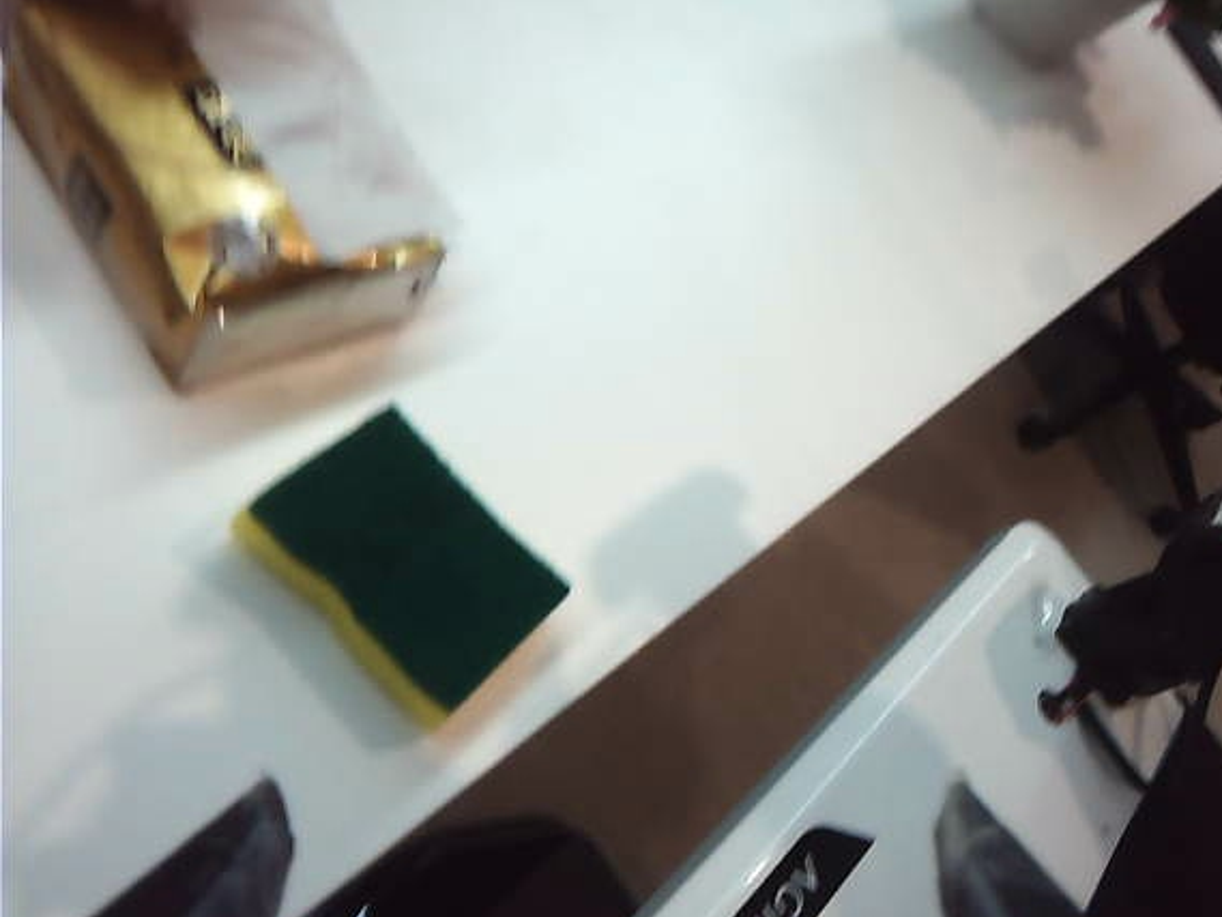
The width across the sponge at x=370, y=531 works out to 2.6 inches.
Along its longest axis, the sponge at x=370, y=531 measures 3.9 inches.
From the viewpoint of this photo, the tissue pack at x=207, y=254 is 13.0 inches away.
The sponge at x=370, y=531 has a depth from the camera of 13.7 inches.
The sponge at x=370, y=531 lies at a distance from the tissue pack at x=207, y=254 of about 4.3 inches.
